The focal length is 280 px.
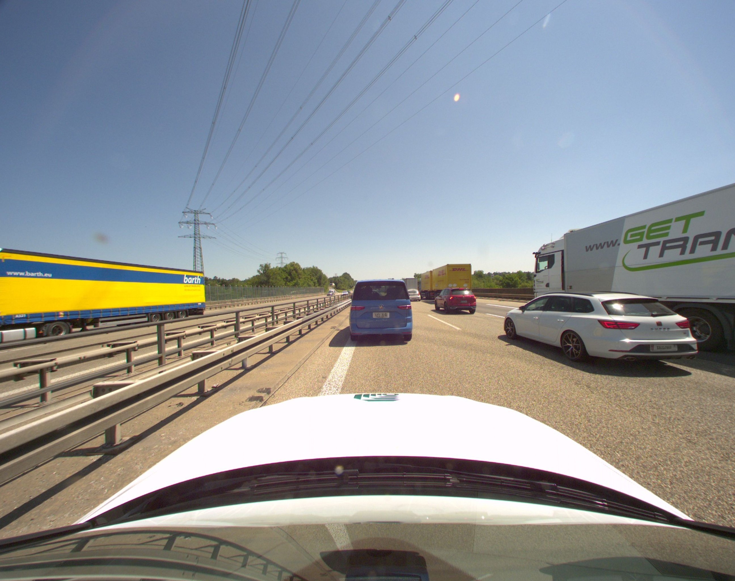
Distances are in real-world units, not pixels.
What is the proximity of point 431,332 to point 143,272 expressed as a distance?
19.5m

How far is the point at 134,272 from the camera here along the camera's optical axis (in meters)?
17.6

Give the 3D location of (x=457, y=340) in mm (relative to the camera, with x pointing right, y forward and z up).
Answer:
(2513, 8173, -1514)

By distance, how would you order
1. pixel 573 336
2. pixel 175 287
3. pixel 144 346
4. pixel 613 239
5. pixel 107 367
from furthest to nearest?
pixel 175 287, pixel 613 239, pixel 107 367, pixel 573 336, pixel 144 346

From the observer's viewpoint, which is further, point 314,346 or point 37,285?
point 37,285

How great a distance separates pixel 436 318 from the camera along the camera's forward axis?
14196mm

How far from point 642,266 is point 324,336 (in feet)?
31.2

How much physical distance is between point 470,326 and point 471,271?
18.6 m

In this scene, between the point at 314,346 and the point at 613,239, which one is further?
the point at 613,239

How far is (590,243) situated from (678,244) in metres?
2.69

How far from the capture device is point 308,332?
9768 mm

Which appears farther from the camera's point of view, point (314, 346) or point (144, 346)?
point (314, 346)

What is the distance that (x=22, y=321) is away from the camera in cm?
1193

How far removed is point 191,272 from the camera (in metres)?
23.3

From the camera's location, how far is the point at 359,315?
7.88m

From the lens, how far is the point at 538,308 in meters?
7.00

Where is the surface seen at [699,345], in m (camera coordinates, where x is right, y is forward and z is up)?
(5.66, 4.76, -0.96)

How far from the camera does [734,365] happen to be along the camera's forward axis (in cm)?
518

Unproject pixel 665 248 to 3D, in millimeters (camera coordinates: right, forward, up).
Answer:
(7609, 7135, 1045)

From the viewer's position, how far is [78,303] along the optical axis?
1414 cm

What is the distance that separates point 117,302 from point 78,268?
2712mm

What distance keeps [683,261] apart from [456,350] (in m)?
5.92

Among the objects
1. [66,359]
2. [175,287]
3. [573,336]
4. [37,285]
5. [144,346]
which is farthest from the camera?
[175,287]
